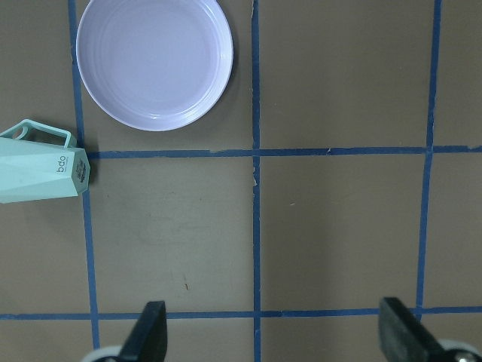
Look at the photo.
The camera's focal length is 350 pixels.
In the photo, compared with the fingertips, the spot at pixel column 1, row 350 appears lower.
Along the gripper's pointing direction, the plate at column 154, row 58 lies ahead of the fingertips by 33 centimeters.
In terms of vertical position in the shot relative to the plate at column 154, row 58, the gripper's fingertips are further down.
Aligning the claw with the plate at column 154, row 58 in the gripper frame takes 13 centimeters left and 19 centimeters up.
